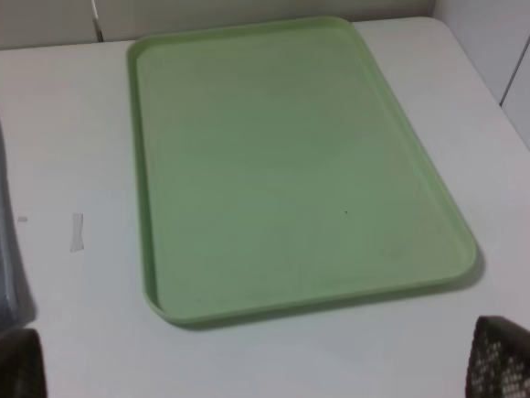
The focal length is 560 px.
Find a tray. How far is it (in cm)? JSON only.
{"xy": [291, 189], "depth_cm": 48.1}
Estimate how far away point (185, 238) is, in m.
0.45
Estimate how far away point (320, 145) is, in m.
0.51
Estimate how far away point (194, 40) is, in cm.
61.0
